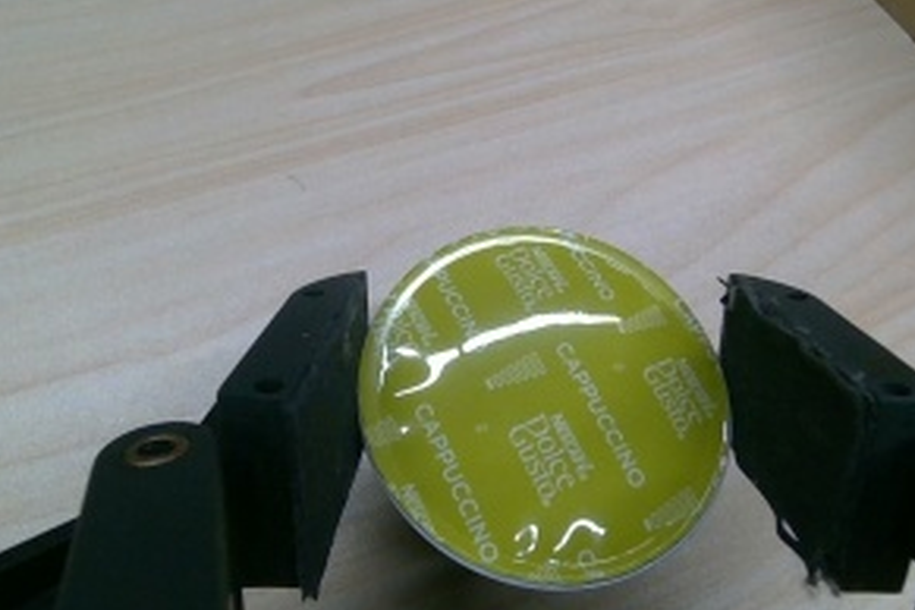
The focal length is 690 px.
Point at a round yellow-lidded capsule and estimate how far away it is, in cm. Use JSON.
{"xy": [545, 394], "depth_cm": 8.2}
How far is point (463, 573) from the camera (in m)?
0.115
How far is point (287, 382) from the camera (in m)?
0.070
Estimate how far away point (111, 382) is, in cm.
12.5
